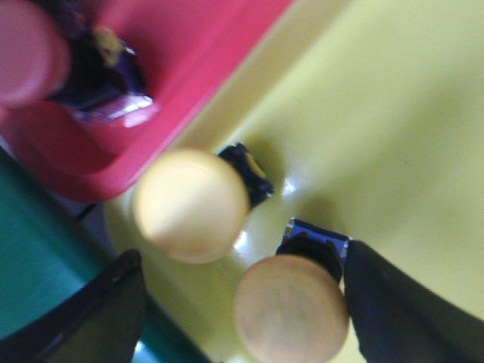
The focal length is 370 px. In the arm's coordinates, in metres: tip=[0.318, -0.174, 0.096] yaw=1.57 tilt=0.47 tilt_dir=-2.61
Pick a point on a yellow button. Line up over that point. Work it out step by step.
Yellow button: pixel (291, 308)
Spot straight below the gripper: (246, 274)
Gap right in the picture ≈ 0.014 m
Gap up in the picture ≈ -0.008 m
Picture right, in the arm's axes = (cos(yaw), sin(yaw)) = (cos(1.57), sin(1.57)) = (0.001, 1.000)
Picture up, in the arm's axes = (-sin(yaw), cos(yaw)) = (-1.000, 0.001)
Move = gap right * picture right + gap up * picture up = 0.014 * (0.001, 1.000) + (-0.008) * (-1.000, 0.001) = (0.008, 0.014) m
Target = tip + move = (0.318, -0.174) + (0.008, 0.014) = (0.326, -0.160) m
Length of the move = sqrt(0.008^2 + 0.014^2) = 0.016 m
Lined up already (within 0.02 m)? 0.016 < 0.02, so yes
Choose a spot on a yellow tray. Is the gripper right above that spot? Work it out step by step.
Yellow tray: pixel (393, 114)
Spot straight below the gripper: (246, 274)
Gap right in the picture ≈ 0.055 m
Gap up in the picture ≈ 0.061 m
Picture right, in the arm's axes = (cos(yaw), sin(yaw)) = (cos(1.57), sin(1.57)) = (0.001, 1.000)
Picture up, in the arm's axes = (-sin(yaw), cos(yaw)) = (-1.000, 0.001)
Move = gap right * picture right + gap up * picture up = 0.055 * (0.001, 1.000) + 0.061 * (-1.000, 0.001) = (-0.061, 0.055) m
Target = tip + move = (0.318, -0.174) + (-0.061, 0.055) = (0.257, -0.119) m
Length of the move = sqrt((-0.061)^2 + 0.055^2) = 0.082 m
Lined up (within 0.02 m)? 0.082 >= 0.02, so no
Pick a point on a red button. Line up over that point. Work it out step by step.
Red button: pixel (26, 54)
Spot straight below the gripper: (246, 274)
Gap right in the picture ≈ -0.075 m
Gap up in the picture ≈ 0.077 m
Picture right, in the arm's axes = (cos(yaw), sin(yaw)) = (cos(1.57), sin(1.57)) = (0.001, 1.000)
Picture up, in the arm's axes = (-sin(yaw), cos(yaw)) = (-1.000, 0.001)
Move = gap right * picture right + gap up * picture up = -0.075 * (0.001, 1.000) + 0.077 * (-1.000, 0.001) = (-0.077, -0.075) m
Target = tip + move = (0.318, -0.174) + (-0.077, -0.075) = (0.241, -0.249) m
Length of the move = sqrt((-0.077)^2 + (-0.075)^2) = 0.107 m
Lined up already (within 0.02 m)? 0.107 >= 0.02, so no
